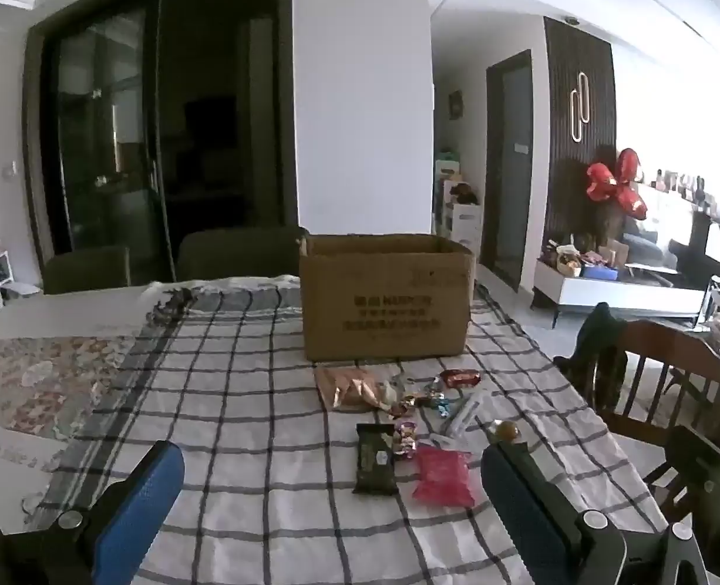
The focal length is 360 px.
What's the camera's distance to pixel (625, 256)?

221 cm

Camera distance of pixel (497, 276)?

326 cm

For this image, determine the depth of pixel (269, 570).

21 cm

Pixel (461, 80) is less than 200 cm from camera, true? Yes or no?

No

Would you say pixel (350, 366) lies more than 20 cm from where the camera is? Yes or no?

Yes

